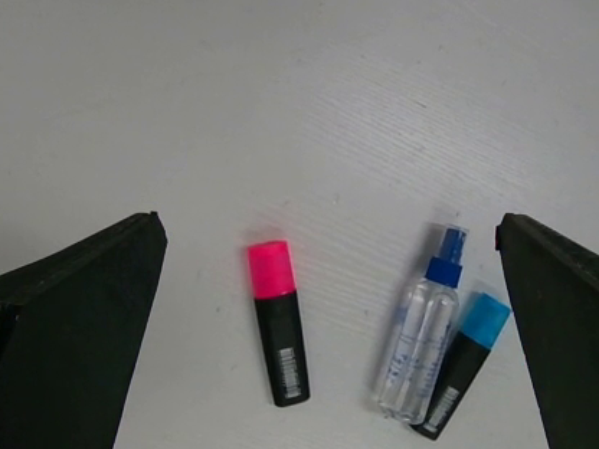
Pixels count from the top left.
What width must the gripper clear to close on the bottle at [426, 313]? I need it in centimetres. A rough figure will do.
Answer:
approx. 4 centimetres
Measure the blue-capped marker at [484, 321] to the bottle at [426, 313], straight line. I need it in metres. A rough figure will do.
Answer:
approx. 0.05 metres
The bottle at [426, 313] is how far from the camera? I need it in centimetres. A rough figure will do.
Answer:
approx. 37 centimetres
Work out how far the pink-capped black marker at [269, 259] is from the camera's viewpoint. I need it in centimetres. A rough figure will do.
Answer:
approx. 35 centimetres
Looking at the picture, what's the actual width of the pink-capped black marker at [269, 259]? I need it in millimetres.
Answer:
approx. 25 millimetres
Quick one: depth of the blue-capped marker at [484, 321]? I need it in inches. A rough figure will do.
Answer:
approx. 15 inches
